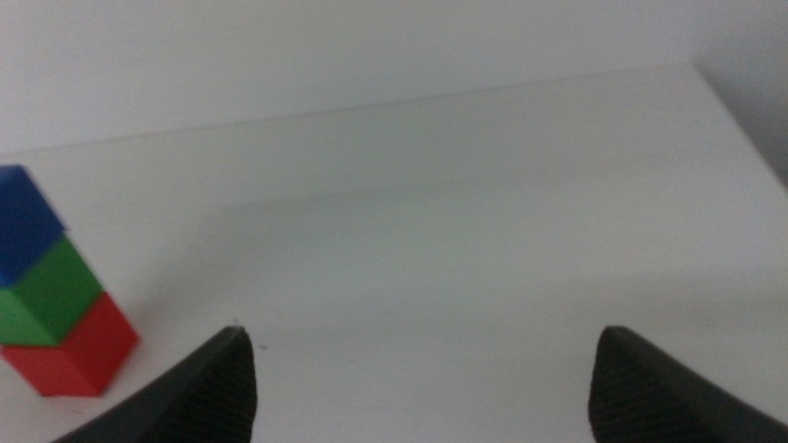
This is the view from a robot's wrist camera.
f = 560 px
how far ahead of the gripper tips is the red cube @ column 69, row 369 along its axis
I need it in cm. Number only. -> 19.3
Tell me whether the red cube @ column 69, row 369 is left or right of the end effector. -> left
